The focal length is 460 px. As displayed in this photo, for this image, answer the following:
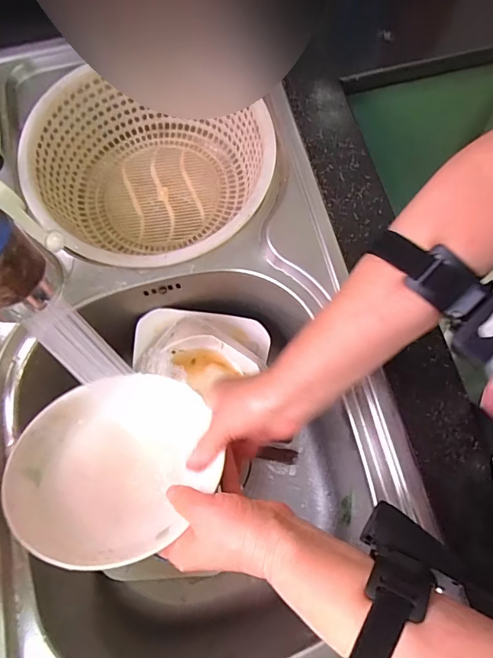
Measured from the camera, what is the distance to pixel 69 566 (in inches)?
12.98

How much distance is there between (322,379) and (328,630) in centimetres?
16.2

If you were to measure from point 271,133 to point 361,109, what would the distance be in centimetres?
16.6

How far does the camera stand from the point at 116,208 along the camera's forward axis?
59.9 centimetres

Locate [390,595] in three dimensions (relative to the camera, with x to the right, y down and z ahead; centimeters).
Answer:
(8.7, 16.1, 27.6)

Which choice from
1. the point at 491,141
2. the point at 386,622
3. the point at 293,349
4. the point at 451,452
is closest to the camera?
the point at 386,622

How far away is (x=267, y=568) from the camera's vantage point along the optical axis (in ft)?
1.006

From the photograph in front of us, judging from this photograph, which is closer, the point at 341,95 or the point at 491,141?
the point at 491,141

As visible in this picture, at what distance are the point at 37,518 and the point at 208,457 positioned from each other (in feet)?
0.473

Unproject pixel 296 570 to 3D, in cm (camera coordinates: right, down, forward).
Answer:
(3.3, 15.7, 29.7)

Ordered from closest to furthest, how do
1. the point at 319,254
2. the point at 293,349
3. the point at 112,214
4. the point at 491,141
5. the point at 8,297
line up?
the point at 8,297 → the point at 491,141 → the point at 293,349 → the point at 319,254 → the point at 112,214

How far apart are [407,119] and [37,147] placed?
48.5 centimetres

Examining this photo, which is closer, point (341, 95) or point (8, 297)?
point (8, 297)

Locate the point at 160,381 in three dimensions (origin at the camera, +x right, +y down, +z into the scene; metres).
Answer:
(-0.086, 0.052, 0.458)

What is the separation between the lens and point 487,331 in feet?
1.040

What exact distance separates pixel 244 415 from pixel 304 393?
0.171 feet

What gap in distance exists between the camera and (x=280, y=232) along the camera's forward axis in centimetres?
47.8

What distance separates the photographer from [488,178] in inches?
11.37

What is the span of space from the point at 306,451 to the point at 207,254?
0.282 meters

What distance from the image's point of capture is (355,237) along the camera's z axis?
1.541 ft

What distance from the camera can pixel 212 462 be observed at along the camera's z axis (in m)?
0.398

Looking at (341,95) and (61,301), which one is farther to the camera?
(341,95)

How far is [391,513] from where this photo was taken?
1.111ft
